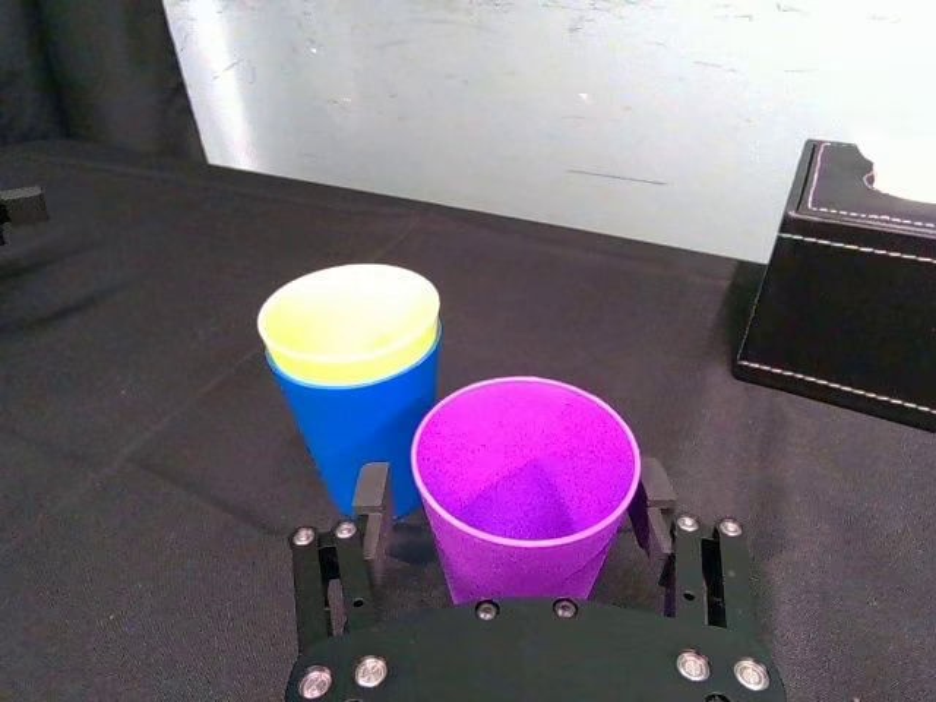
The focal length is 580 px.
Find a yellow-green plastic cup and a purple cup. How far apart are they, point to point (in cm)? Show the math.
Yellow-green plastic cup: at (345, 325), depth ≈ 22.1 cm
Purple cup: at (528, 464), depth ≈ 20.4 cm
Offset across the image ≈ 8.5 cm
Depth offset = 22.1 - 20.4 = 1.7 cm
Distance = √(offset across the image² + depth offset²) = √(8.5² + 1.7²) = 8.7 cm
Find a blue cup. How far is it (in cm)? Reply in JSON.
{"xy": [353, 424], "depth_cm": 19.8}
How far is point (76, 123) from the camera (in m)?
0.756
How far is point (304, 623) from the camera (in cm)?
14.0
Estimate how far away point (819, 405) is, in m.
0.295
